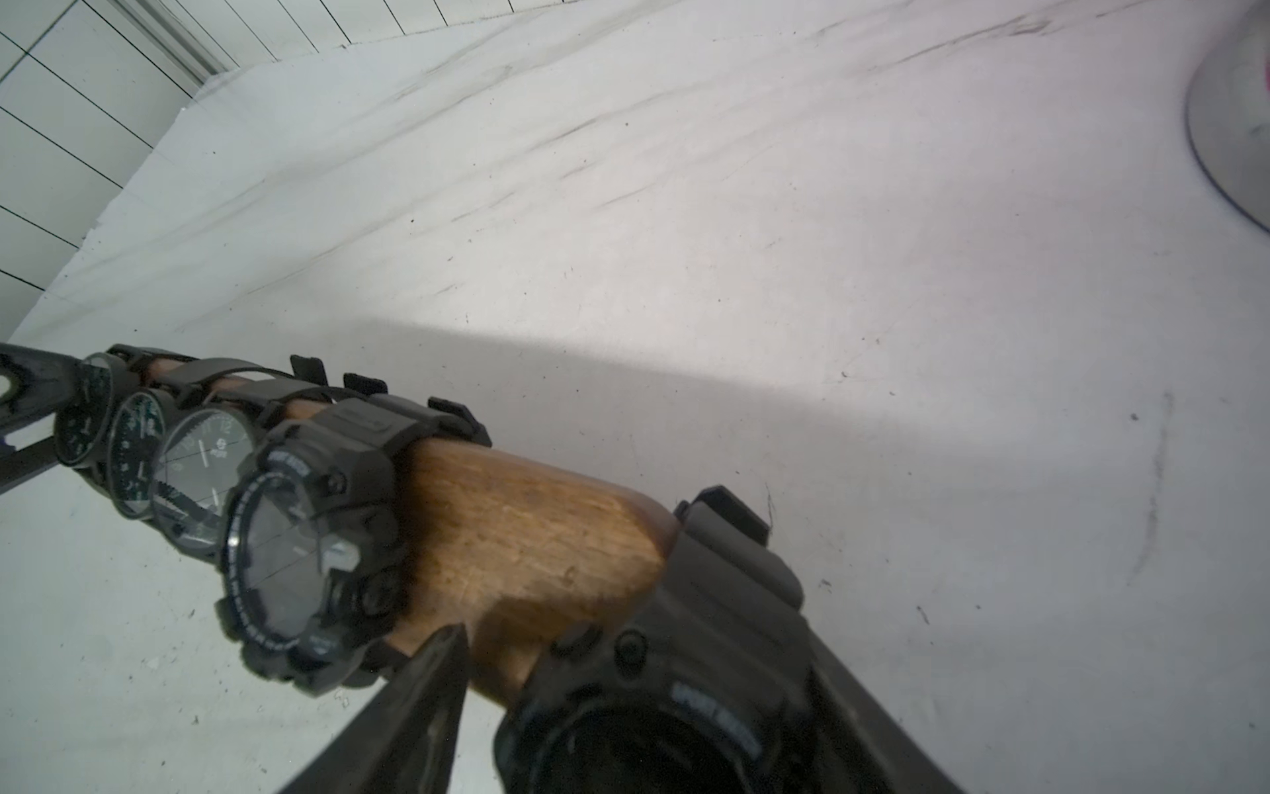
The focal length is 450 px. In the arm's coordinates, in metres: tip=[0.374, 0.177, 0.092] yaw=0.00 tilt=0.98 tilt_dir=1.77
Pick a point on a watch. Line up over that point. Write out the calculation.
Watch: at (311, 564)
Going straight down, the gripper lands at: (619, 649)
Gap right in the picture ≈ -0.060 m
Gap up in the picture ≈ 0.014 m
Picture right, in the arm's axes = (cos(yaw), sin(yaw)) = (cos(0.00), sin(0.00)) = (1.000, 0.000)
Picture up, in the arm's axes = (-sin(yaw), cos(yaw)) = (0.000, 1.000)
Move = gap right × picture right + gap up × picture up = -0.060 × (1.000, 0.000) + 0.014 × (0.000, 1.000) = (-0.060, 0.014) m
Target = tip + move = (0.374, 0.177) + (-0.060, 0.014) = (0.314, 0.191) m
Length of the move = √((-0.060)² + 0.014²) = 0.062 m
Lined up before moving (within 0.02 m)? 0.062 ≥ 0.02, so no
